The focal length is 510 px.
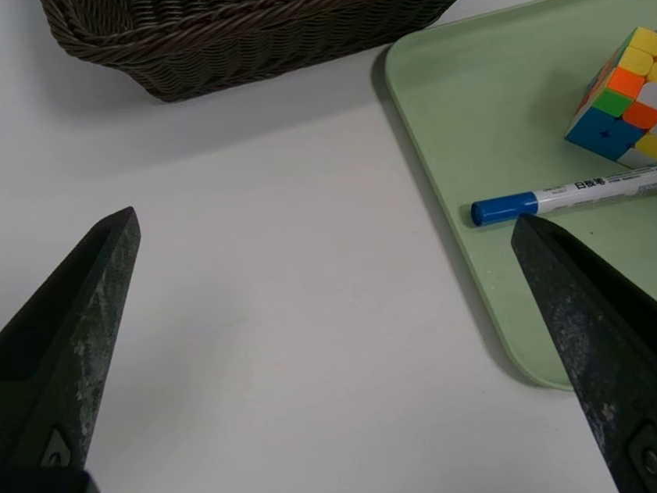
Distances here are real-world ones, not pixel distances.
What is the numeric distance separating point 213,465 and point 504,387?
175mm

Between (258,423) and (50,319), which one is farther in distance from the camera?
(258,423)

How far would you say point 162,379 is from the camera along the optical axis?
30.0cm

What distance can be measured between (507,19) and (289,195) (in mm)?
224

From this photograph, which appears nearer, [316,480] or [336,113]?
[316,480]

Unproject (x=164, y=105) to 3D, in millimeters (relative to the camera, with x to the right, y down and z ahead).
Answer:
(-124, -106, 368)

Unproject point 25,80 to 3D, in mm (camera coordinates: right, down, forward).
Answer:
(-239, -131, 374)

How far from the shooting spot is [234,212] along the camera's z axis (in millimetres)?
340

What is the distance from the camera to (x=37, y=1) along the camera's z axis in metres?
0.40

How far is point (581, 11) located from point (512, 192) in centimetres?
17.5

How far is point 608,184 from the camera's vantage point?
0.34 meters

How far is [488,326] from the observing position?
318 millimetres

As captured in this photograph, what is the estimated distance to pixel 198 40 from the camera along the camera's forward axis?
27.0 cm

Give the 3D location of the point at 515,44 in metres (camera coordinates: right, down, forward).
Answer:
(0.142, -0.155, 0.394)

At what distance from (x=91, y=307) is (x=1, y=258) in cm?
29.5

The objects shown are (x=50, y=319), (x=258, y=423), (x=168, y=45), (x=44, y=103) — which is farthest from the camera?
(x=44, y=103)

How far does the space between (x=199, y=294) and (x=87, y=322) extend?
0.24 metres

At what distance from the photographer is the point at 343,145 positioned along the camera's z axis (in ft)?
1.18

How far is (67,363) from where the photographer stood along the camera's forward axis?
7.8 cm

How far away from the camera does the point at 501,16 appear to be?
1.299 ft

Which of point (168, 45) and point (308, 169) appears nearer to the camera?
point (168, 45)

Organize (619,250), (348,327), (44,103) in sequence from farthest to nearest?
1. (44,103)
2. (619,250)
3. (348,327)

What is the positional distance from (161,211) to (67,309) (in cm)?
26.6
